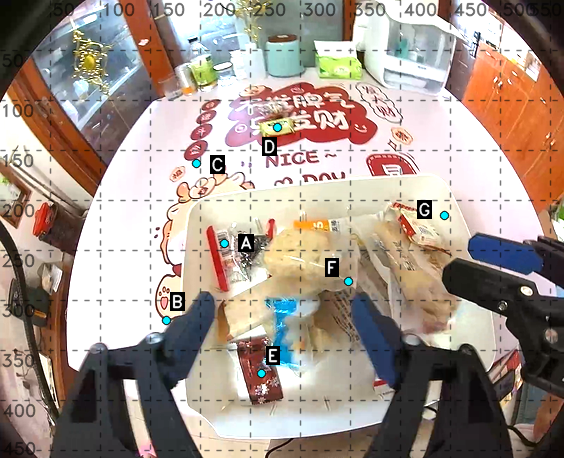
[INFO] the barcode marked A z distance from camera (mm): 269
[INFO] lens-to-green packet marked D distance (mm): 375
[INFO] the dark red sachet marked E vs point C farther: point C
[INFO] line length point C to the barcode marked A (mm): 207
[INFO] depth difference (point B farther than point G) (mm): 40
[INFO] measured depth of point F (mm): 188
